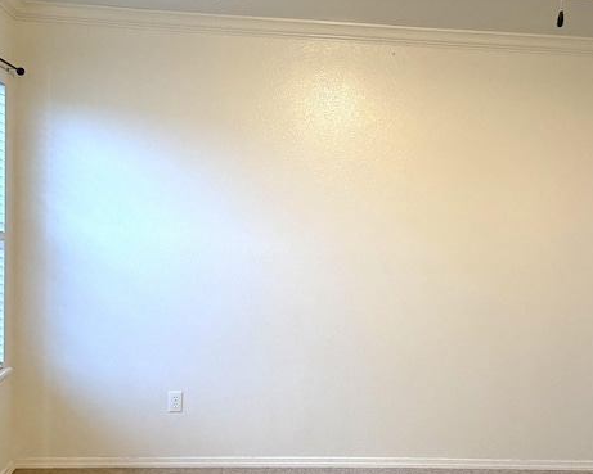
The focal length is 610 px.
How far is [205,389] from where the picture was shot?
3292 mm

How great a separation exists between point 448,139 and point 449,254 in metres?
0.62

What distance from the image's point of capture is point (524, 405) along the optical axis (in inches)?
132

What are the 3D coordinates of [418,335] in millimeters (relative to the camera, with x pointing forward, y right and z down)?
(3328, 672, 544)

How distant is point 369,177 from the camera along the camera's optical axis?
3272 millimetres

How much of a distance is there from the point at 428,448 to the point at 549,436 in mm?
699

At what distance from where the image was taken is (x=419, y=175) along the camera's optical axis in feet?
10.8

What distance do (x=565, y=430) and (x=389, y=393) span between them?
41.0 inches

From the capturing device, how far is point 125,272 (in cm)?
323

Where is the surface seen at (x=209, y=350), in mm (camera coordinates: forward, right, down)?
(3285, -466, 606)

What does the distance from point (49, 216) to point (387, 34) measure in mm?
1975

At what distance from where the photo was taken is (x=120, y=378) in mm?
3260

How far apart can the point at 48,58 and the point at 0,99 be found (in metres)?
0.34

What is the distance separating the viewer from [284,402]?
331cm

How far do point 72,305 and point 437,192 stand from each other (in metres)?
2.01

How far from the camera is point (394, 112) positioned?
3.26 m

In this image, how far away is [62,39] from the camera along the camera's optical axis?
3.16 m

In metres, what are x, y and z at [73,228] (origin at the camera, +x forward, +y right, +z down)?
(3.21, -1.14, -0.04)
